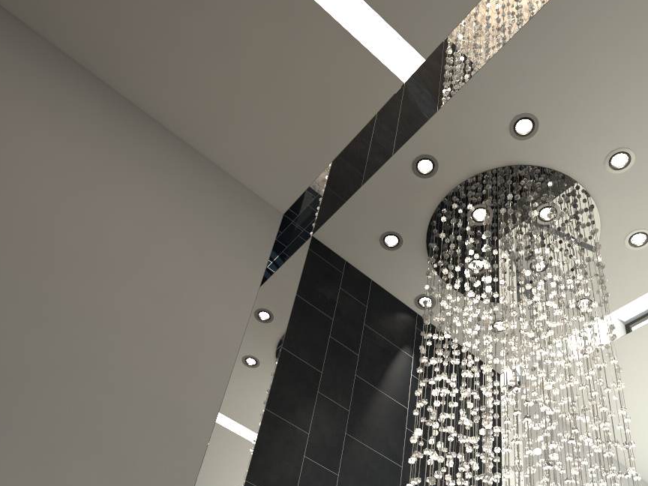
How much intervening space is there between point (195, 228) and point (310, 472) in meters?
1.90

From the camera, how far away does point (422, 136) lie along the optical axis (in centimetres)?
488

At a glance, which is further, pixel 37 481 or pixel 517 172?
pixel 517 172

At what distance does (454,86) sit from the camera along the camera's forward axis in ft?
15.2

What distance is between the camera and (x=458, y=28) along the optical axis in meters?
4.42

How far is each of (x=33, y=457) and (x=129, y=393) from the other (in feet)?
2.21

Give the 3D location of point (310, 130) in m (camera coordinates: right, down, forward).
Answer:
(-0.10, -0.78, 4.99)

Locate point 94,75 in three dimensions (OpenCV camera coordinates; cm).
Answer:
(-164, -116, 500)

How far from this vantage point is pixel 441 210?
5202 millimetres

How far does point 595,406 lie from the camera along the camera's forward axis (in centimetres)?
627

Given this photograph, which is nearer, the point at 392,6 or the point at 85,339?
the point at 85,339

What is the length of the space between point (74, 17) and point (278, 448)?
318 centimetres

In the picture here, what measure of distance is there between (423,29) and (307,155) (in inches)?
46.5

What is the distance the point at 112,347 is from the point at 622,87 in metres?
3.55

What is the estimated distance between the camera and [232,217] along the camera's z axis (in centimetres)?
503

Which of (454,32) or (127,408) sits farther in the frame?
(454,32)

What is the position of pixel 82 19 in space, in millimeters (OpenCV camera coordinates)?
(-1620, -1450, 4774)

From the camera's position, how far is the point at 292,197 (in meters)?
5.36

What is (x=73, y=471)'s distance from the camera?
308 centimetres

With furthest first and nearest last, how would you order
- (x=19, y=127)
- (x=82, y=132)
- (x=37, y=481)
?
(x=82, y=132) > (x=19, y=127) > (x=37, y=481)

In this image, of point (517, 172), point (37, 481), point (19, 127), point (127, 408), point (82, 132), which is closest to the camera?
point (37, 481)

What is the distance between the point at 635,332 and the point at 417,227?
2.17 meters

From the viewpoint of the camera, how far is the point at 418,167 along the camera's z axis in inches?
199
